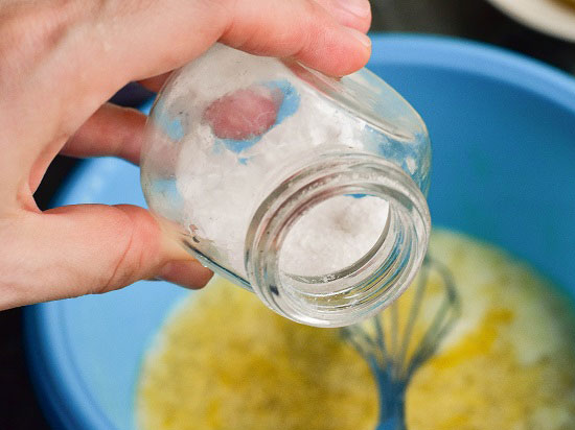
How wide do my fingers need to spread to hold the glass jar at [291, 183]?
It's about 5.6 cm across.
